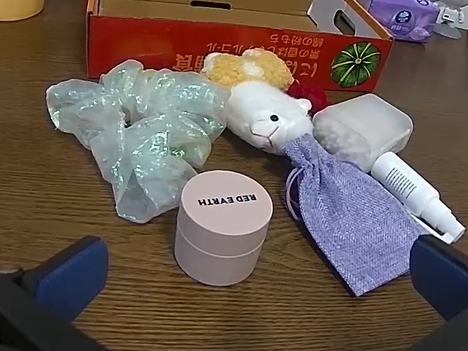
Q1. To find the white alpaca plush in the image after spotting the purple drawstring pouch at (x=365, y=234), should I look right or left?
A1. left

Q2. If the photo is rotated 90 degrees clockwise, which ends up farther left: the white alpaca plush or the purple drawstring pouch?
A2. the purple drawstring pouch

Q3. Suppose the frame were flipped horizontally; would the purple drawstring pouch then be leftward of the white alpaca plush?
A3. yes

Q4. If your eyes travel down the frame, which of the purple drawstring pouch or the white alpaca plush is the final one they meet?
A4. the purple drawstring pouch

